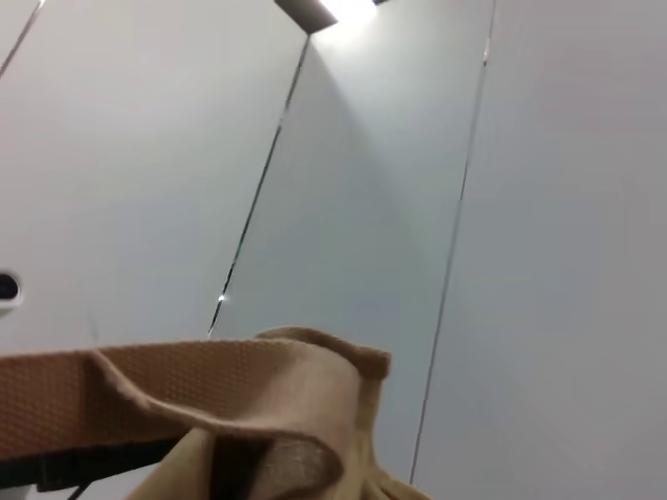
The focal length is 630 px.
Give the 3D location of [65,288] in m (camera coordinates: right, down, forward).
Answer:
(-0.350, 0.046, 0.809)

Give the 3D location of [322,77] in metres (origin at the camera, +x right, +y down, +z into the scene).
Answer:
(-0.032, -0.310, 1.128)

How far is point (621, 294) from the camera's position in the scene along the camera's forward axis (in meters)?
0.586

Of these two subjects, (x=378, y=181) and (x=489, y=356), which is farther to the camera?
(x=378, y=181)

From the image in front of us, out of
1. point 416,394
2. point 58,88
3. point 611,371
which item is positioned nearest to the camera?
point 611,371

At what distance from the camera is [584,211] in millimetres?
655

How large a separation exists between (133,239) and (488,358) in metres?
0.518

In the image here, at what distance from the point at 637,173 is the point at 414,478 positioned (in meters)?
0.378

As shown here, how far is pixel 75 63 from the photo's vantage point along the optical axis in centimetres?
85.1

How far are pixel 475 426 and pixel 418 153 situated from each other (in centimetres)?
39.6

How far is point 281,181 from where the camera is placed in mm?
1047

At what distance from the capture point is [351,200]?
0.907m

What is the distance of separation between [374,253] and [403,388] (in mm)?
200

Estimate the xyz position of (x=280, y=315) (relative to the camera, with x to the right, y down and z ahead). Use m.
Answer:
(-0.083, 0.089, 0.877)

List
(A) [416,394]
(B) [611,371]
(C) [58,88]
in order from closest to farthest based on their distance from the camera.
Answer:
(B) [611,371] < (A) [416,394] < (C) [58,88]

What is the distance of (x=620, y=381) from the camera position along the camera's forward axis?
0.547 m

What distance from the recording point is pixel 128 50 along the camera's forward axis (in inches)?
36.01

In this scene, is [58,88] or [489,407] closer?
[489,407]

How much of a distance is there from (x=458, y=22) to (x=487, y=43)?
0.089 meters

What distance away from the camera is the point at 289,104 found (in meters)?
1.153

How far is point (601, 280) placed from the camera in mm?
605

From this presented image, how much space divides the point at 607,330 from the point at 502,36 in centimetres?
47.2
